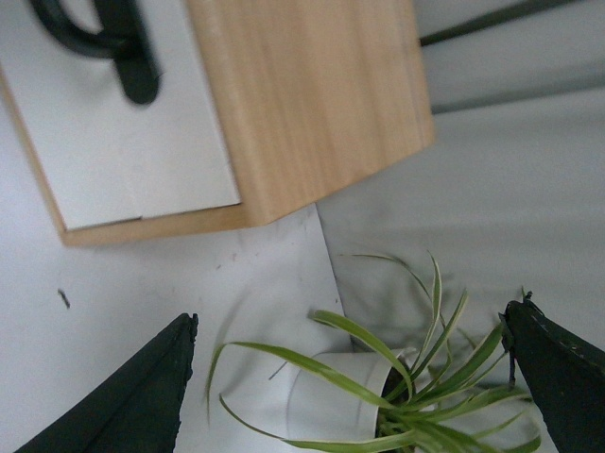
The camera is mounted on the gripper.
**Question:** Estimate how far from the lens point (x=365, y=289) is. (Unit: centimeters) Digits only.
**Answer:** 54.1

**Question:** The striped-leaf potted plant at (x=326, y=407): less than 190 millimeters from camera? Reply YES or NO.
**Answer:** NO

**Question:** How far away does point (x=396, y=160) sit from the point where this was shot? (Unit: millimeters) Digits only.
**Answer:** 278

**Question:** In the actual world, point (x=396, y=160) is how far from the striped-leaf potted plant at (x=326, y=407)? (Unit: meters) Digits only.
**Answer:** 0.300

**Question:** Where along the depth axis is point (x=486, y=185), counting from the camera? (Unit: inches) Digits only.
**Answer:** 15.4

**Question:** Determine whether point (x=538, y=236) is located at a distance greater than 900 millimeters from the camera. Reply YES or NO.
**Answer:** NO

